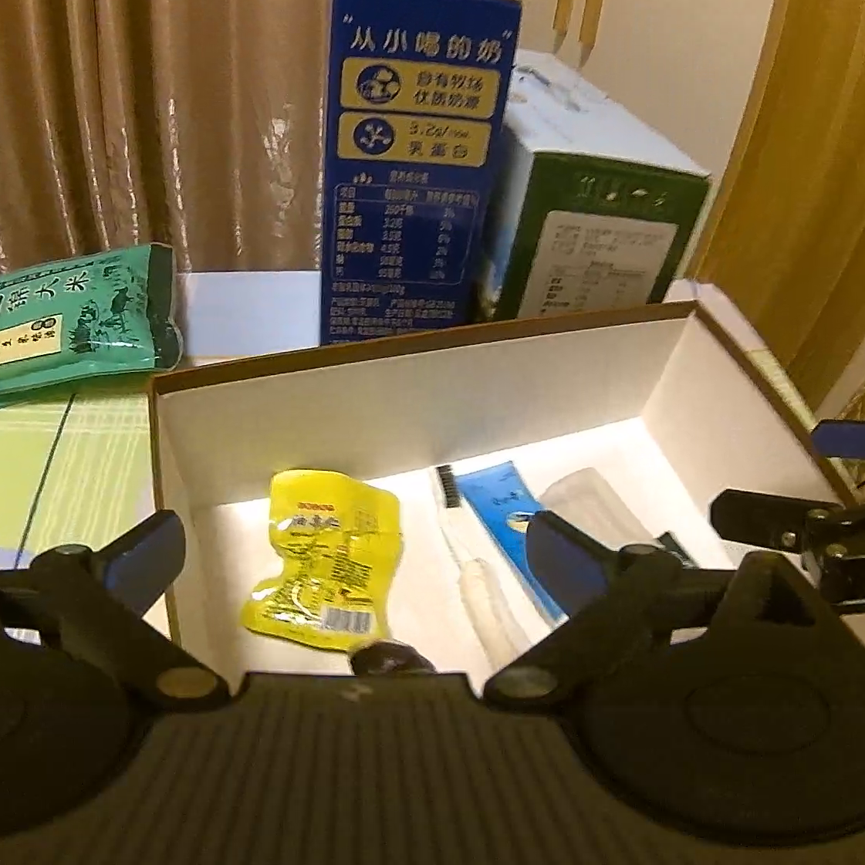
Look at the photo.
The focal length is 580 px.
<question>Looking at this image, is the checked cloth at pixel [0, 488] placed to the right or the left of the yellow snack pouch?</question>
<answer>left</answer>
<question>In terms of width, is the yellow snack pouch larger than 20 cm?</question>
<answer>no</answer>
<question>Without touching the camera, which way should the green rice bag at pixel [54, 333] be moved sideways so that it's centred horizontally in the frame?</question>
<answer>right</answer>
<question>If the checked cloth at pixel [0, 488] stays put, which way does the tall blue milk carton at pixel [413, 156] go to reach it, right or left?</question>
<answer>left</answer>
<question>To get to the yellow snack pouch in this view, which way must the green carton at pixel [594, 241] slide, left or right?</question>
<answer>left</answer>
